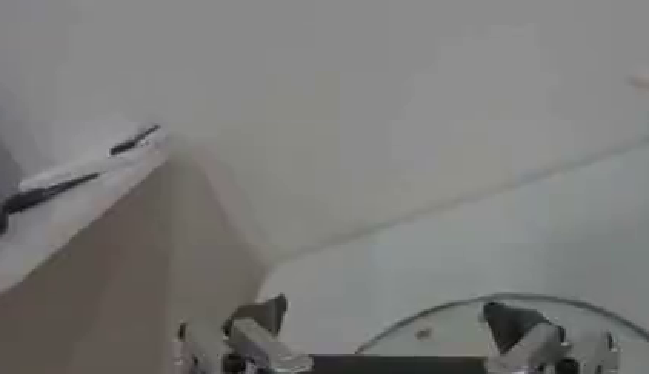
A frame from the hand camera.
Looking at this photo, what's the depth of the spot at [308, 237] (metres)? Roughly 0.712 metres
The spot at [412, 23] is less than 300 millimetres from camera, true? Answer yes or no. No
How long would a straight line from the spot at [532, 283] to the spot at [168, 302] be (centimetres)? Roughly 53.9 centimetres
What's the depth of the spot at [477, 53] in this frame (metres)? Roughly 0.591 metres
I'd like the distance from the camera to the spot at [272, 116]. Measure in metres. Roughly 0.652 metres
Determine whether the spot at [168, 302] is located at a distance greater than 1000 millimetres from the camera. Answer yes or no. No
